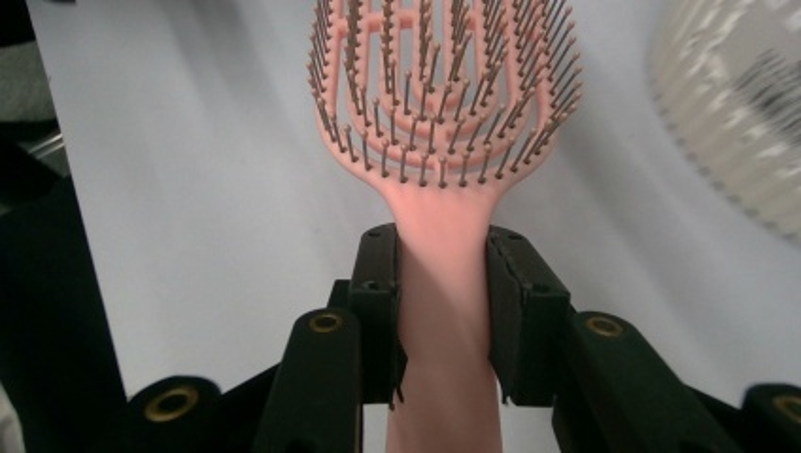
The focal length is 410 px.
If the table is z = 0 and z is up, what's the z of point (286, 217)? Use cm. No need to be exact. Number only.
0

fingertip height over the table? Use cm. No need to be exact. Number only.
7

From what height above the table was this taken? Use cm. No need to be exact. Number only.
18

